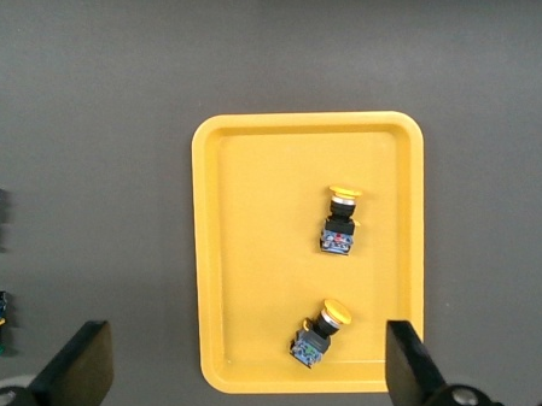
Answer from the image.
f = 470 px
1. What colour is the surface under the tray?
The surface is grey.
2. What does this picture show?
Seen from above, a shallow tray with rounded corners sits on a plain surface and holds two small toy-like objects, with the dark fingers of a gripper at the bottom edge.
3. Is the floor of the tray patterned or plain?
The floor of the tray is plain.
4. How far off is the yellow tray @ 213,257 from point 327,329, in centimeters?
16.1 centimetres
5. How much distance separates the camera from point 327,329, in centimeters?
56.5 centimetres
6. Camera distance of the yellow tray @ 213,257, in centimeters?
56.5 centimetres
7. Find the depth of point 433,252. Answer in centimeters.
57.5 centimetres
